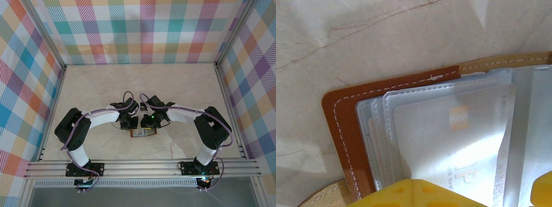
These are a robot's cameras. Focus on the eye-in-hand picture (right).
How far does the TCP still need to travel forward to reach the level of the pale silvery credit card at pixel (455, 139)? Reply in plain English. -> 0.7 cm.
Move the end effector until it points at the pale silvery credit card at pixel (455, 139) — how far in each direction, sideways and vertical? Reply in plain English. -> Jog 1.9 cm to the right and 2.3 cm up.
